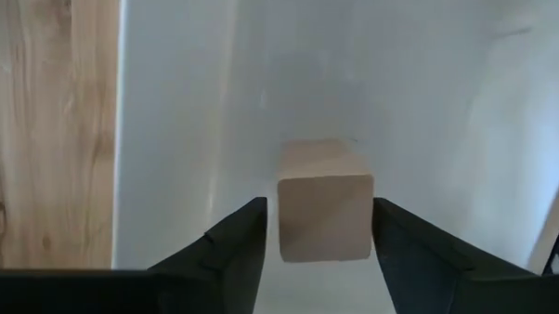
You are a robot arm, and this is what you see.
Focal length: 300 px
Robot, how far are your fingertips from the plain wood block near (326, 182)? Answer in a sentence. I'd put it at 1.9cm.
